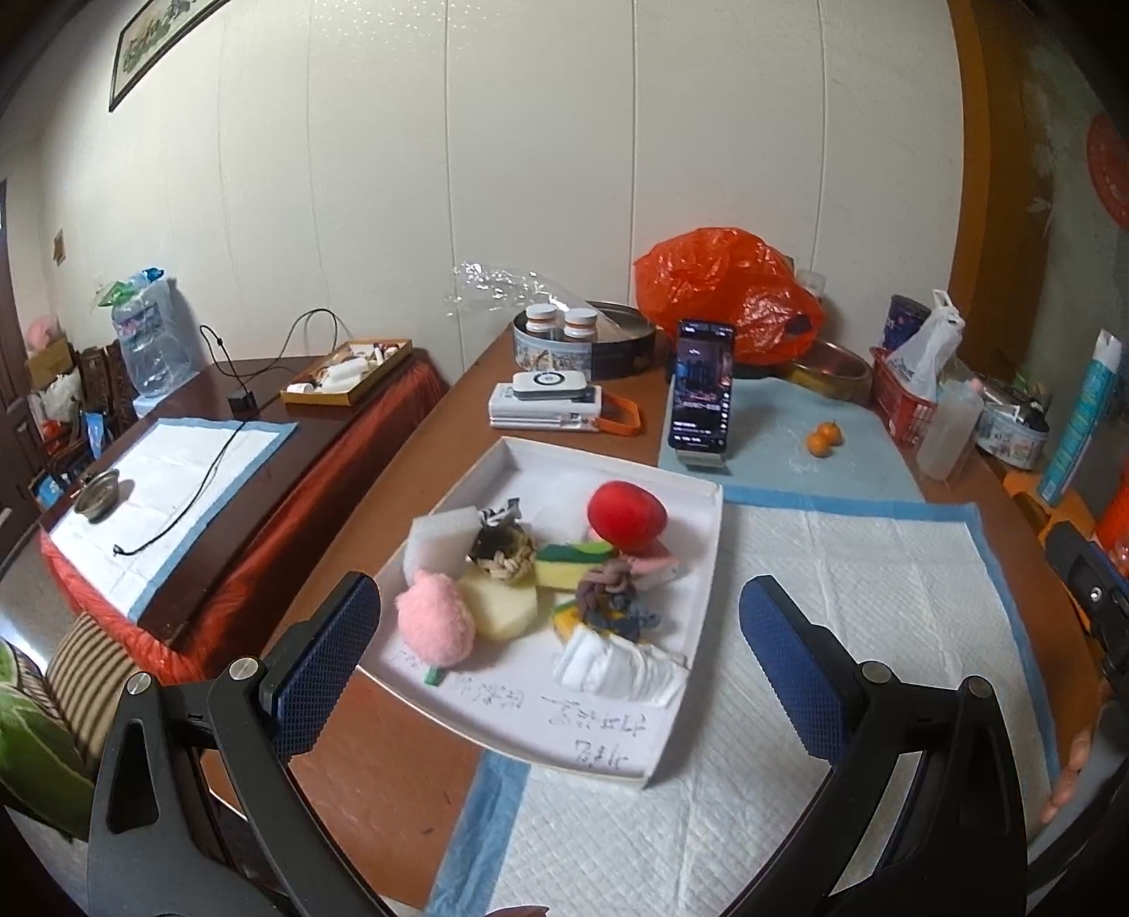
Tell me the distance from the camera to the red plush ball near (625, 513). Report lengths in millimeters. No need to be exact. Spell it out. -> three hundred thirty-six millimetres
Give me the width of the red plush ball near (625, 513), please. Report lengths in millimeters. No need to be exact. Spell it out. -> sixty-two millimetres
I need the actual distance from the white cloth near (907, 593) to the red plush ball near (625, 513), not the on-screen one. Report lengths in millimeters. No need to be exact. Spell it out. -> three hundred thirty millimetres
